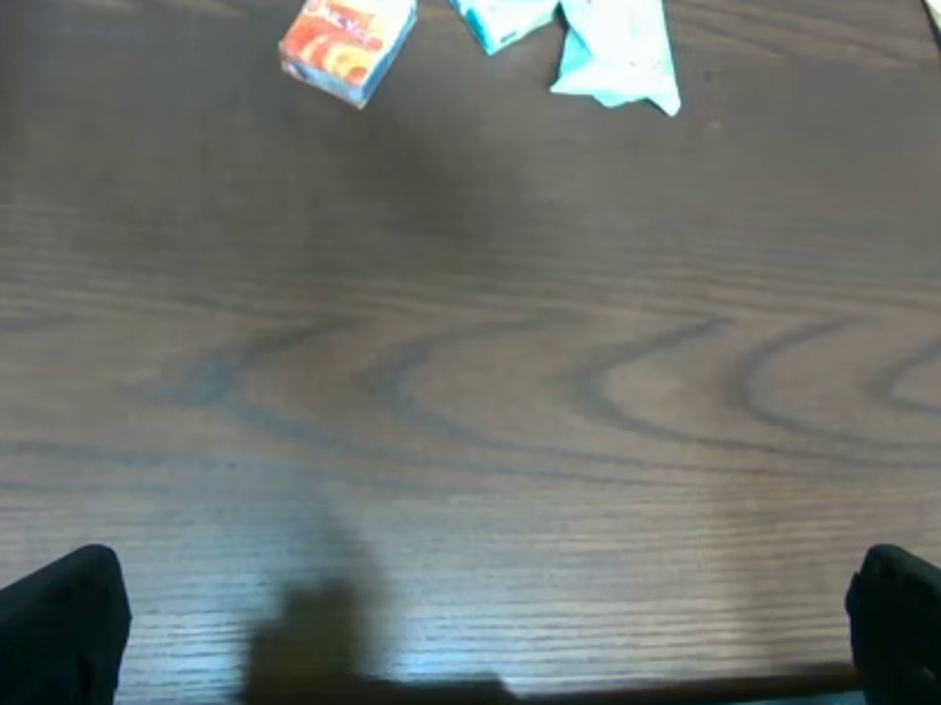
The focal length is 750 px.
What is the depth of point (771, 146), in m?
0.483
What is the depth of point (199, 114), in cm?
41.9
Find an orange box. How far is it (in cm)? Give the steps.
Location: (360, 12)
Edge pixels: (304, 6), (392, 56)
Size in pixels = sqrt((392 - 304)**2 + (56 - 6)**2) = 101 px
Physical size ~ 5.5 cm
Depth = focal length * physical size / size in pixels = 750 * 5.5 / 101 = 40.8 cm
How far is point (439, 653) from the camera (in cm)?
38.4
